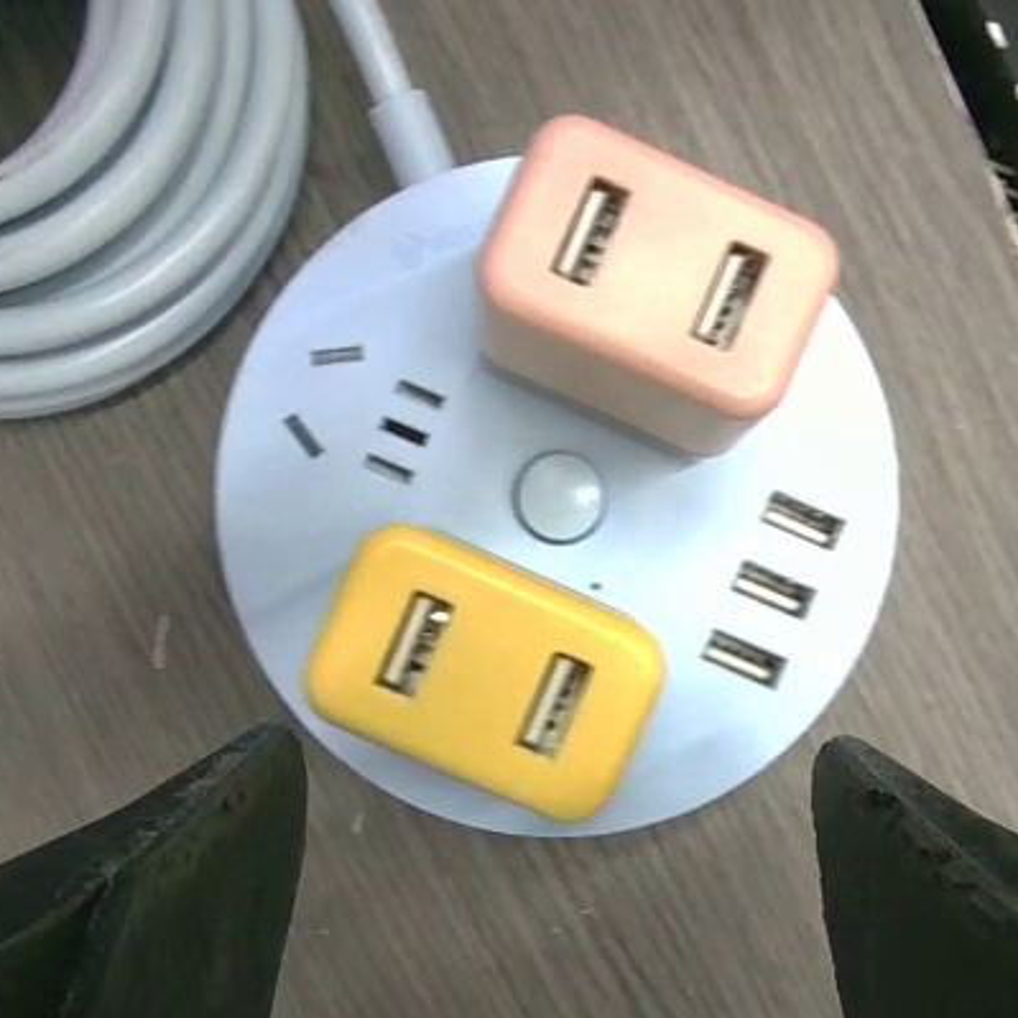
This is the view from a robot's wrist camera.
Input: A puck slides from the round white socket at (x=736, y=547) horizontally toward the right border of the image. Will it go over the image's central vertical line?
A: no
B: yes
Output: A
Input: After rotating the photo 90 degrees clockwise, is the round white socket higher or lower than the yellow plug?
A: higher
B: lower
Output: B
